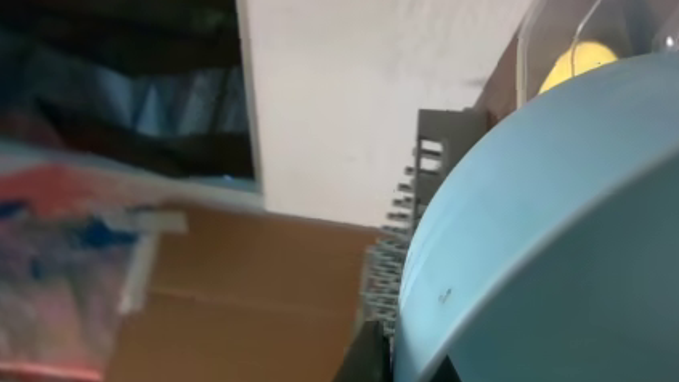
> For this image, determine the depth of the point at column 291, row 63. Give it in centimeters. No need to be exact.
80 centimeters.
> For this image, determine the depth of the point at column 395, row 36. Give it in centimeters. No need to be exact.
70 centimeters.
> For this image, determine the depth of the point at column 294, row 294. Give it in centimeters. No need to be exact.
125 centimeters.
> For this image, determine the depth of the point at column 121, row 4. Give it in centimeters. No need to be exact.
86 centimeters.
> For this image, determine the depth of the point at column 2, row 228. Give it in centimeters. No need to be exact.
124 centimeters.
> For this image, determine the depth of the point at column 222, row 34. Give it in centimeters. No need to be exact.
86 centimeters.
